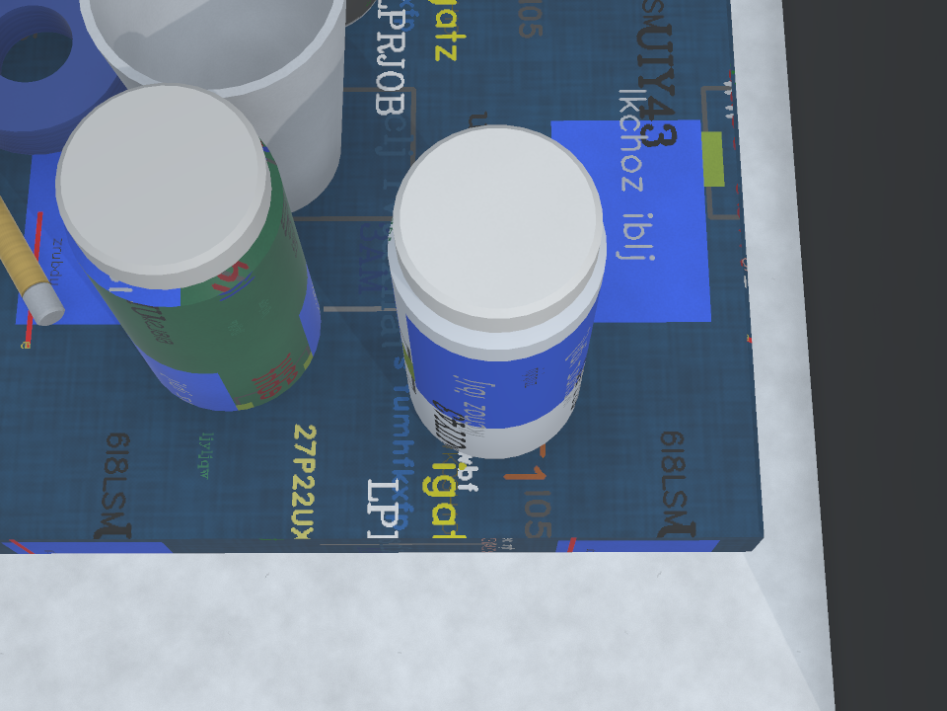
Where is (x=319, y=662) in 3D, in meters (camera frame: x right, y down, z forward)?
(-0.143, 0.284, 1.398)

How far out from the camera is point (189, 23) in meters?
0.520

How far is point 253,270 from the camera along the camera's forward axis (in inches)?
16.79

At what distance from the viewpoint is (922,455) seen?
110.4 cm

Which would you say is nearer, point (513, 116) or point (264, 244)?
point (264, 244)

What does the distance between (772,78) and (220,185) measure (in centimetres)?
125.7

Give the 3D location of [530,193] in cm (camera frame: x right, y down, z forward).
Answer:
(1.5, -4.3, 39.7)

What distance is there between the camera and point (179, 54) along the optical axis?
1.725 ft

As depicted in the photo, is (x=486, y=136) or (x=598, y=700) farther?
(x=598, y=700)

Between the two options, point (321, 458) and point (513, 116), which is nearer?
point (321, 458)

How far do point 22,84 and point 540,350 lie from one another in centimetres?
24.7

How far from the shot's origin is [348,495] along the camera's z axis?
51.9cm

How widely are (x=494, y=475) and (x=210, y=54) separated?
0.181 meters

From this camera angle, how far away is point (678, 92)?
56.7cm

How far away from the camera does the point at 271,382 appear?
1.669ft

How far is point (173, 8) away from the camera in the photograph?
50.8cm

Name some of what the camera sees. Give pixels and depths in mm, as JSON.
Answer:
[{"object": "jar", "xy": [190, 243], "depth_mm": 408}]

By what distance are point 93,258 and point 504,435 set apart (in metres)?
0.148
